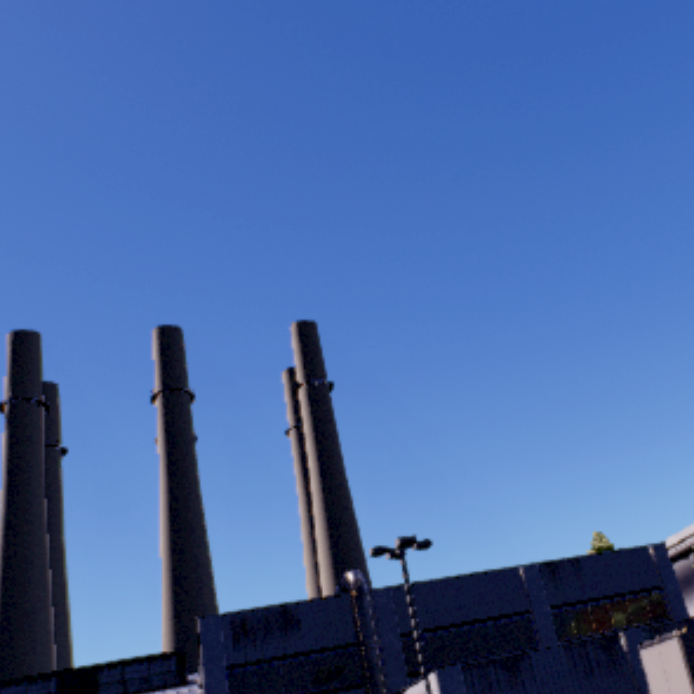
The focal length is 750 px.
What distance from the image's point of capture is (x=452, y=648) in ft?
115

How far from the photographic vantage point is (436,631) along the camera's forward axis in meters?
35.3

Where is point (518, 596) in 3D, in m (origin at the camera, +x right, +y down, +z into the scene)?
(8.95, 13.04, 36.82)

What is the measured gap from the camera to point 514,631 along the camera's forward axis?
118 ft

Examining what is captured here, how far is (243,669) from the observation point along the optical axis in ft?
109

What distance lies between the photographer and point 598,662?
1090 inches

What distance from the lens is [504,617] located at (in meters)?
36.1

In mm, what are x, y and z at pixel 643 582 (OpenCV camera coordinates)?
(16244, 13023, 38138)

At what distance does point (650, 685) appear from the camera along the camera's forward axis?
2237 centimetres

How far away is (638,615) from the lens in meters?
37.3

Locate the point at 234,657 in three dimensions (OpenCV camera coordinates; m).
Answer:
(-4.84, 14.14, 33.61)

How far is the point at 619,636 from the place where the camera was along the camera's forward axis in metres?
28.4
